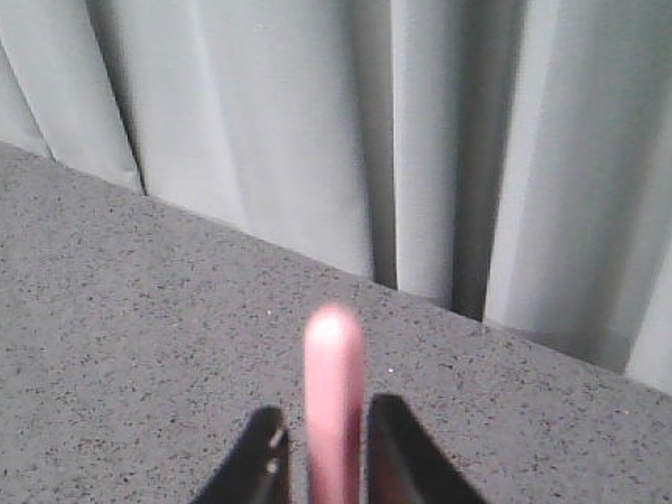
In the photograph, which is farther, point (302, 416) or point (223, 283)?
point (223, 283)

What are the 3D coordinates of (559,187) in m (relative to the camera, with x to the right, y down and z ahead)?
(0.118, -0.034, 0.407)

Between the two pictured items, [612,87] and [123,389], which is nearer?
[612,87]

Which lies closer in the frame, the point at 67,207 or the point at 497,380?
the point at 497,380

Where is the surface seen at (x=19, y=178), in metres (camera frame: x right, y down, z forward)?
(-0.248, -0.058, 0.598)

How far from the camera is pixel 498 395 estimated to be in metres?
0.420

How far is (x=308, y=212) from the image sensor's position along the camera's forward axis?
0.488 meters

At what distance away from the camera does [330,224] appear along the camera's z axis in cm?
48.7

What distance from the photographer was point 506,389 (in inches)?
16.69

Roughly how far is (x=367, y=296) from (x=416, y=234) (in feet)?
0.172

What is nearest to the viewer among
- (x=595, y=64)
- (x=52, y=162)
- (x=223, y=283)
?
(x=595, y=64)

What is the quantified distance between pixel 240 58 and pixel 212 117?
0.220 feet

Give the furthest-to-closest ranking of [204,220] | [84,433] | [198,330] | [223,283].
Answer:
[204,220], [223,283], [198,330], [84,433]

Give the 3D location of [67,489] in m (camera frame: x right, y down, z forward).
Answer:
(-0.133, 0.117, 0.380)

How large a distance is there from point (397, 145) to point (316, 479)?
33.7cm

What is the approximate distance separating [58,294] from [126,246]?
59 millimetres

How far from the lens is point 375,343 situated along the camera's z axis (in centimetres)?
45.2

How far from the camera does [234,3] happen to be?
414 mm

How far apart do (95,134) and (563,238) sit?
336mm

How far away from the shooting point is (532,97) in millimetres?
376

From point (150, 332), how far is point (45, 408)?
7.4cm

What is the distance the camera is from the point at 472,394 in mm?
422

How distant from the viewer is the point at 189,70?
1.587 feet
